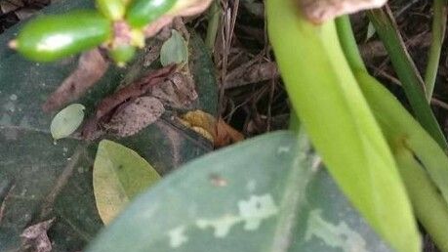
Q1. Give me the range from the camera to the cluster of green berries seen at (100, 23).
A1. 28.6 centimeters

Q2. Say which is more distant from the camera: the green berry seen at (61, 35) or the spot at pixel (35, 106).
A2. the spot at pixel (35, 106)

